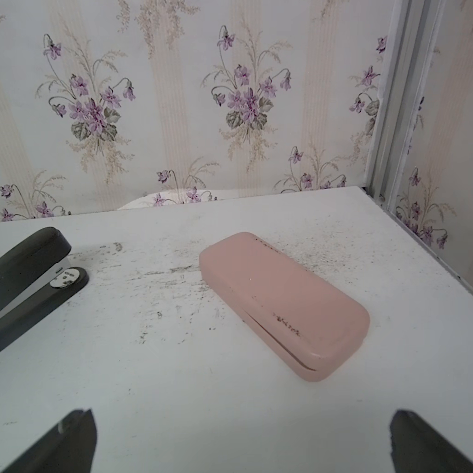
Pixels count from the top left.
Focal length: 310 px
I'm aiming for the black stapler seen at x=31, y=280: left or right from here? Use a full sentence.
In the photo, the black stapler seen at x=31, y=280 is found to the left of the gripper.
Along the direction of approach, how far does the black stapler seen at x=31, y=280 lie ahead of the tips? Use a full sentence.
Ignoring sideways offset, the black stapler seen at x=31, y=280 is ahead of the fingertips along the gripper's axis by 17.2 centimetres.
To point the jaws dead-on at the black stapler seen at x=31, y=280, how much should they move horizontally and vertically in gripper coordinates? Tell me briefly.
It's 18.4 centimetres to the left and 5.8 centimetres down.
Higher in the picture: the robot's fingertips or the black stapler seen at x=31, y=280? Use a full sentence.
In the picture, the black stapler seen at x=31, y=280 appears higher than the robot's fingertips.
